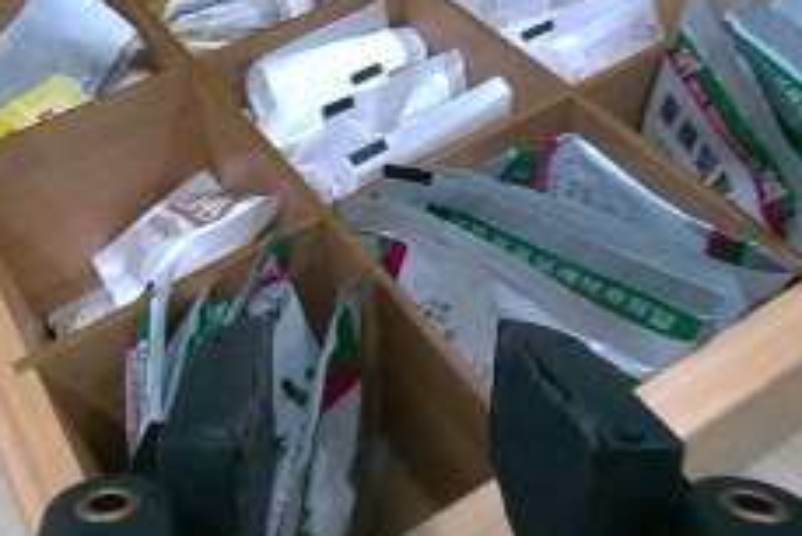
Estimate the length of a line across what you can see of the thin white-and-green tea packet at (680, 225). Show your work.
Physical size ≈ 6.1 cm
Opposite edges: (519, 147), (790, 279)
Size in the image = sqrt((790 - 519)^2 + (279 - 147)^2) = 301 px
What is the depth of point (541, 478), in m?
0.083
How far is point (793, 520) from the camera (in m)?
0.065
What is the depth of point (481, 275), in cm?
15.8
